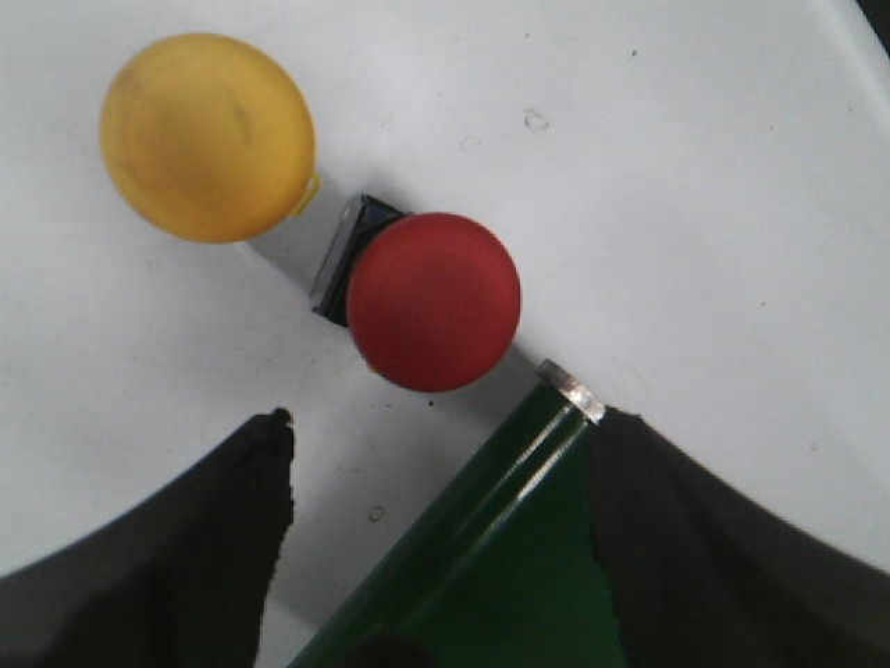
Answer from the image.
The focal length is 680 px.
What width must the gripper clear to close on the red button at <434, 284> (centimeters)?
Maybe 3.8 centimeters.
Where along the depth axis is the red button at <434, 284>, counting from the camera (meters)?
About 0.144 meters from the camera.
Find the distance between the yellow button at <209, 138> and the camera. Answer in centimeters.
It's 12.8 centimeters away.
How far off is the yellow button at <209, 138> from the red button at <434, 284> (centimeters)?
5.2 centimeters
